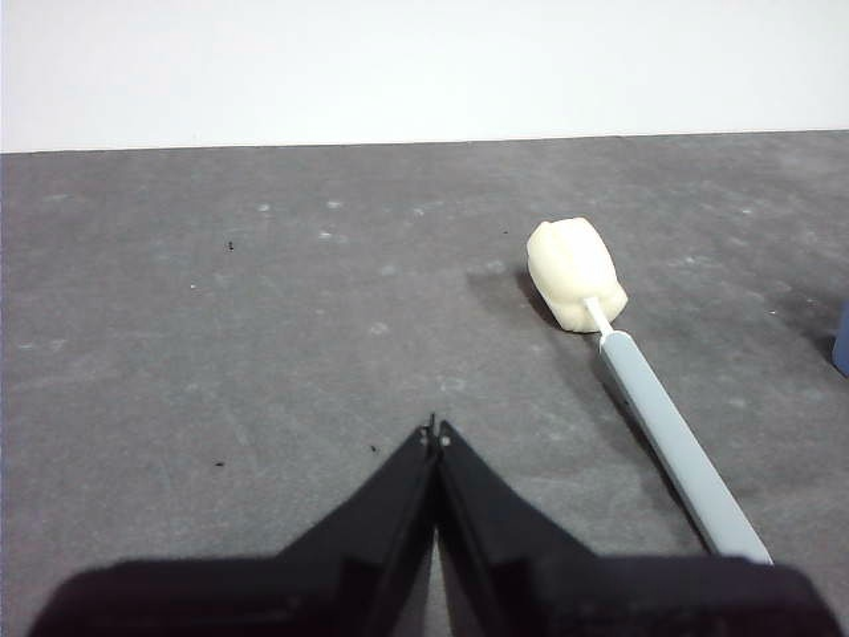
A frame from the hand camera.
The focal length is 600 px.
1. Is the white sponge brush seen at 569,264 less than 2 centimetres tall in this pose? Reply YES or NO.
NO.
